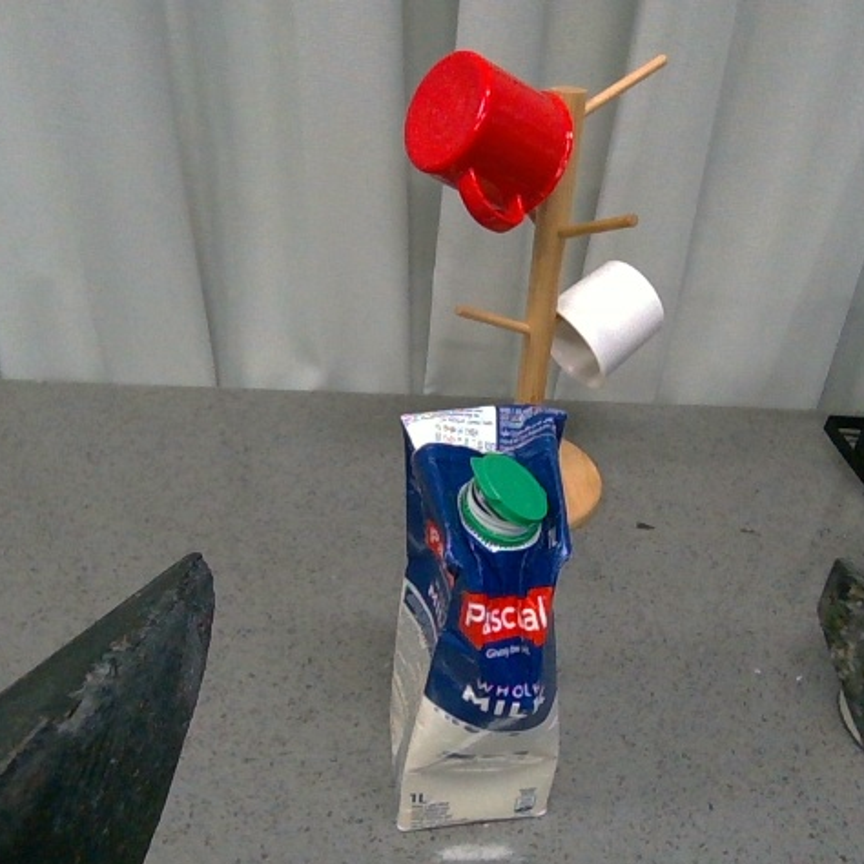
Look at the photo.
Suppose you skip the green cap located at <514, 496> except when it is nearer the camera than the cup. Do you skip the green cap located at <514, 496>?
no
Trimming the picture strip by strip from its bottom, does the green cap located at <514, 496> survive longer than the cup?
no
If paint floods the photo upward from the bottom, does the cup stay clear of it longer than the green cap located at <514, 496>?
yes
